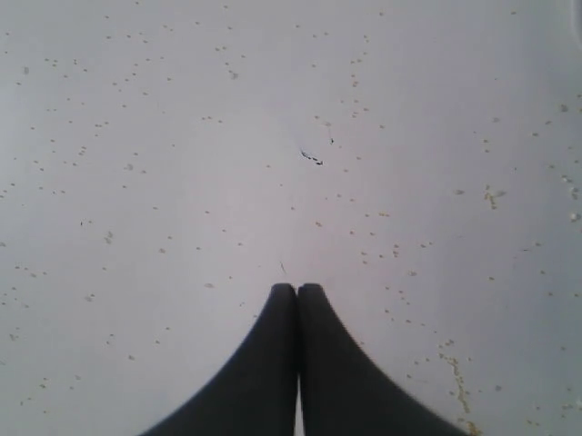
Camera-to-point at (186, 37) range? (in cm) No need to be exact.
30
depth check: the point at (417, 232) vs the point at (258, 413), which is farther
point at (417, 232)
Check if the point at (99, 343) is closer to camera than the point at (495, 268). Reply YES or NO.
NO
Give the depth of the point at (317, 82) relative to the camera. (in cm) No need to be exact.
28
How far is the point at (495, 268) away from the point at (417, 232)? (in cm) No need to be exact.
4
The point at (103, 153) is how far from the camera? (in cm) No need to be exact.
31
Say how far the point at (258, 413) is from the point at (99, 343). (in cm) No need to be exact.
27
